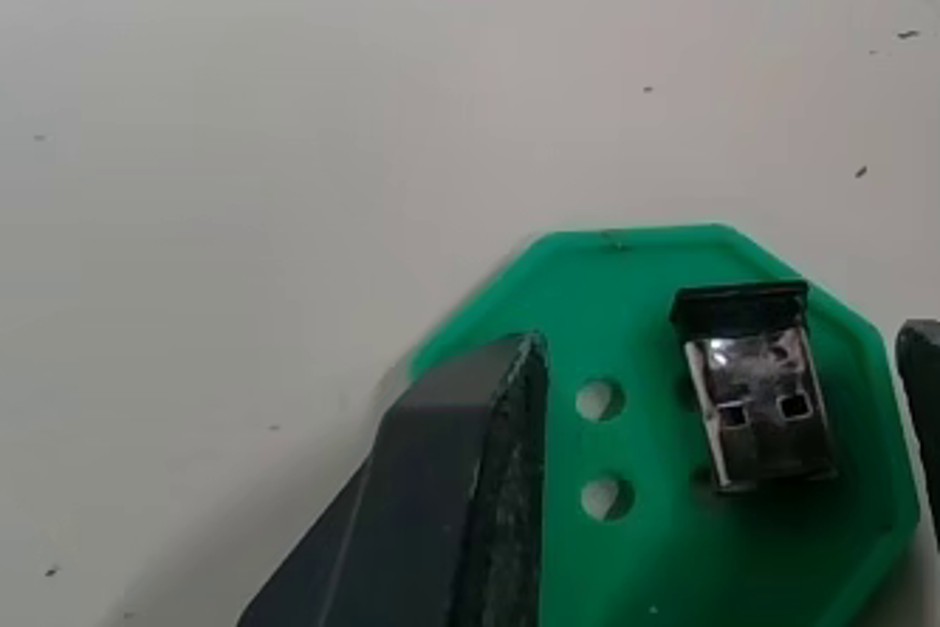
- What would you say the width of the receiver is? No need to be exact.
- around 1 centimeter
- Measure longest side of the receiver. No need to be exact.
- around 2 centimeters
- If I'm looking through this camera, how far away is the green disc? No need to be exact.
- around 10 centimeters
